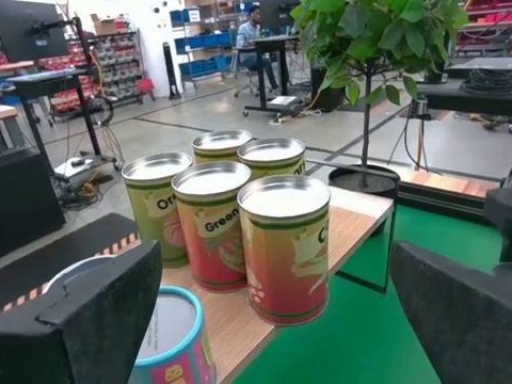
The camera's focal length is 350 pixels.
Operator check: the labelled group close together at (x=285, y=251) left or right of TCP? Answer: right
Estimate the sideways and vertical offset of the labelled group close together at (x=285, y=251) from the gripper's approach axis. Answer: right 1.6 centimetres, down 6.0 centimetres
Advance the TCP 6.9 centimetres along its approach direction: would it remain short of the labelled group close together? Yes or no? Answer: yes
